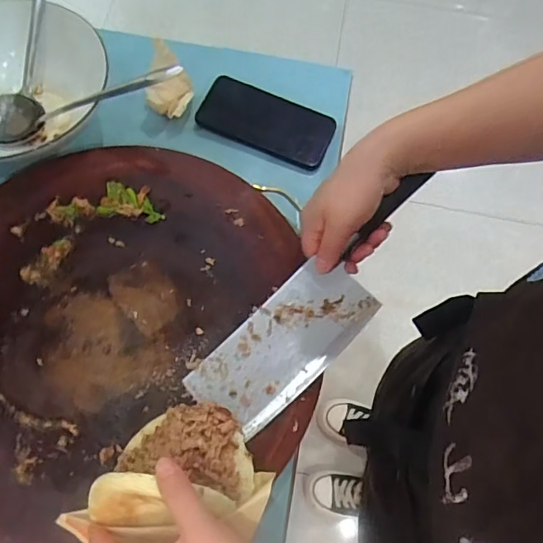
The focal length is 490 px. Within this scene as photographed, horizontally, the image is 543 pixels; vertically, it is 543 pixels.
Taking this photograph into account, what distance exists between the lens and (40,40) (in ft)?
1.846

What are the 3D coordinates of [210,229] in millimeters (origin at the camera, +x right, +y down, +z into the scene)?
(-61, -42, 487)

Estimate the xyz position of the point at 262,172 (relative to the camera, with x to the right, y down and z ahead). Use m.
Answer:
(-0.011, -0.114, 0.559)

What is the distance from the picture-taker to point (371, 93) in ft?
5.847

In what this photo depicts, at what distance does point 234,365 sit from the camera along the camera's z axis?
1.427 feet

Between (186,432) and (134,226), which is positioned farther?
(134,226)

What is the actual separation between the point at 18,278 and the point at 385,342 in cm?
104.4

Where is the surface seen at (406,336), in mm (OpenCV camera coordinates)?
(367, 176, 1330)

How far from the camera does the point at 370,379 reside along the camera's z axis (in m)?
1.309

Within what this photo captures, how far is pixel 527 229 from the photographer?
59.84 inches

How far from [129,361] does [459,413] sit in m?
0.281

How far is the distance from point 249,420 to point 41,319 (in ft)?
0.705

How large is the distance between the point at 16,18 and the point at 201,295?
14.76 inches

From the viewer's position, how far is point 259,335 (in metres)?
0.436

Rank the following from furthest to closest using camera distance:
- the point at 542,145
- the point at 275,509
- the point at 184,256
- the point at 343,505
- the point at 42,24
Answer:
the point at 343,505 → the point at 42,24 → the point at 184,256 → the point at 275,509 → the point at 542,145

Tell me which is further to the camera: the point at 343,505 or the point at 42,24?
the point at 343,505

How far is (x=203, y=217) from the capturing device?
19.32 inches

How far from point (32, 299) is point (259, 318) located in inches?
8.47

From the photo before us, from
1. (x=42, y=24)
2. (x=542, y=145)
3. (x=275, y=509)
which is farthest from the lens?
(x=42, y=24)

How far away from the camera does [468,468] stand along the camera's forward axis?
0.924 feet

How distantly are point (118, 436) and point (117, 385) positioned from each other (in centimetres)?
4.3

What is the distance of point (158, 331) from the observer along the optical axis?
45.3 centimetres

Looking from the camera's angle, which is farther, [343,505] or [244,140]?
[343,505]
